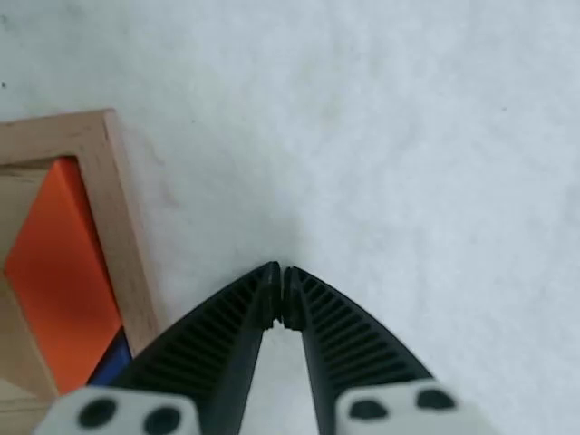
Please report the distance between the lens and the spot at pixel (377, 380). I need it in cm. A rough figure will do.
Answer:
8 cm, roughly.
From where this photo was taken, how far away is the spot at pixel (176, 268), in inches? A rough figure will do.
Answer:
The camera is 5 in from the spot at pixel (176, 268).
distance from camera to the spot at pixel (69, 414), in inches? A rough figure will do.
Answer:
The camera is 3 in from the spot at pixel (69, 414).
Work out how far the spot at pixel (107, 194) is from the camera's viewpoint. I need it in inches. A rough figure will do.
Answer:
4 in from the camera.
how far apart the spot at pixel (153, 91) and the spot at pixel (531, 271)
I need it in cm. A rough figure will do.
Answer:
roughly 12 cm
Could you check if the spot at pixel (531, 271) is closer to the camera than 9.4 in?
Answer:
Yes
